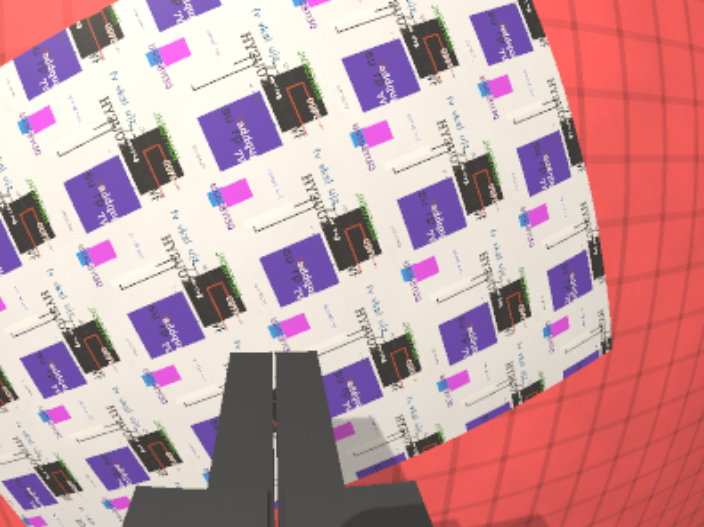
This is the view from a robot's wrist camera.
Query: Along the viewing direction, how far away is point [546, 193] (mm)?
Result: Approximately 178 millimeters.
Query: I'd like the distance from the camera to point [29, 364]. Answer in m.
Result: 0.151 meters from the camera.
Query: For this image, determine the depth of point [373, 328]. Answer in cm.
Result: It's about 17.6 centimeters away.
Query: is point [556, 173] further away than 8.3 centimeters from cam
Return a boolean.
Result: True
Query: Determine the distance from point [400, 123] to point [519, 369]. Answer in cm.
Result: Best guess: 11.6 centimeters.
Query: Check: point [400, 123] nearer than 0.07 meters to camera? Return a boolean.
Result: False
